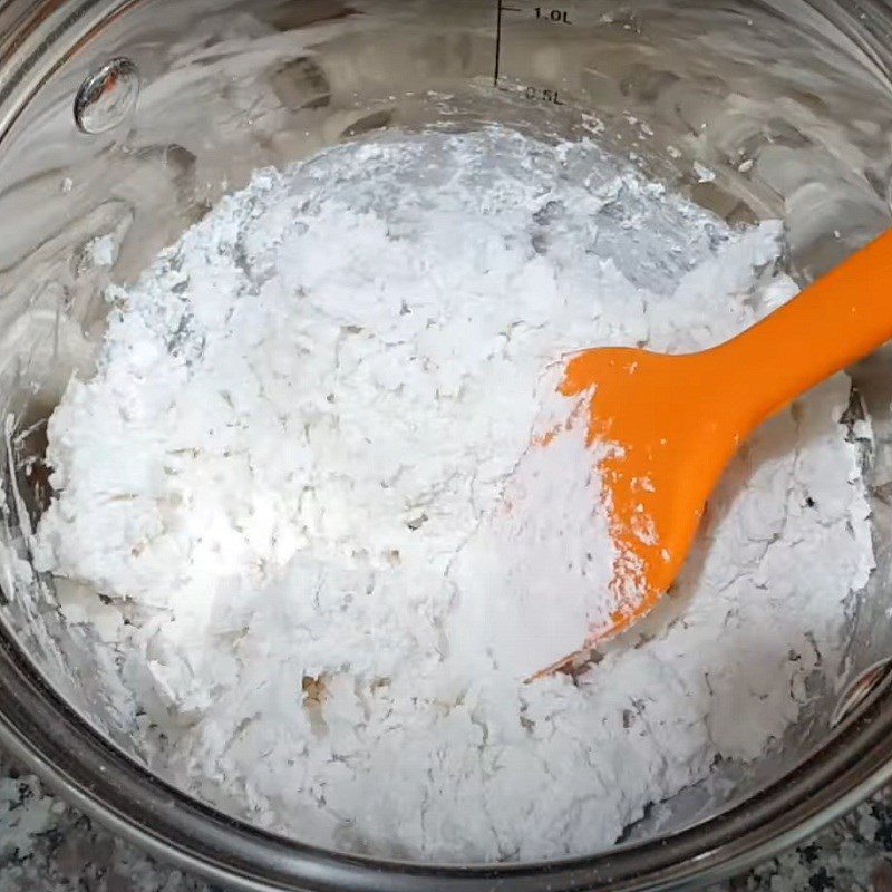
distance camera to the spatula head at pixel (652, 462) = 33.1 cm.
